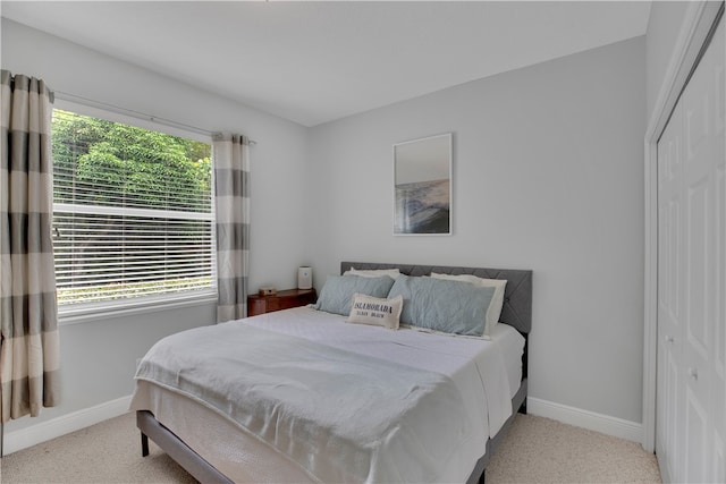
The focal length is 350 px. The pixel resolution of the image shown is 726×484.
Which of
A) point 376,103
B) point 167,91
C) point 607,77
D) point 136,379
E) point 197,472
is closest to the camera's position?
point 197,472

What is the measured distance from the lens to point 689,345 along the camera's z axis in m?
1.30

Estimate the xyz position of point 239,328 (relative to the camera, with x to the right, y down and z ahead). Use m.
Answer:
(-0.85, 0.60, 2.40)

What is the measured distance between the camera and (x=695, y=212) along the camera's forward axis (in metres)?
1.25

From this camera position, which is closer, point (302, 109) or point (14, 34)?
point (14, 34)

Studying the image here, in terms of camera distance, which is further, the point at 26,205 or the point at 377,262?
the point at 377,262

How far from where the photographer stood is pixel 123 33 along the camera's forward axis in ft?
7.36

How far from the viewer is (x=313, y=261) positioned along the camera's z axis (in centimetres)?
401

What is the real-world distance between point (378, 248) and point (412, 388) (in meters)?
2.10

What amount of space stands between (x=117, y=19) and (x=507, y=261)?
10.2 ft

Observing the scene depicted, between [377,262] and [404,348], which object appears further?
[377,262]

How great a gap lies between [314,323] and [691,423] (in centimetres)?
209

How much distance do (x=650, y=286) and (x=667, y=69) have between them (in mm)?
1265

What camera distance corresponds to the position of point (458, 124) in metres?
2.96

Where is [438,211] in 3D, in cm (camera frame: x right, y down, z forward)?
(67, -27, 307)

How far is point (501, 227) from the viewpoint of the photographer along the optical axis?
275 cm

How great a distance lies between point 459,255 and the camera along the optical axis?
297 centimetres

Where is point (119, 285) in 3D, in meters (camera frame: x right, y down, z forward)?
(-1.86, 0.33, 2.65)

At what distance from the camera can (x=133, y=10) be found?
2016 mm

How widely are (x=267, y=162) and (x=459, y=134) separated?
196cm

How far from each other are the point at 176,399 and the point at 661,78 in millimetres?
2851

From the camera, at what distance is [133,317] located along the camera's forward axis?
8.77 ft

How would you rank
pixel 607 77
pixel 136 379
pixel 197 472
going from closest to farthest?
pixel 197 472 < pixel 136 379 < pixel 607 77
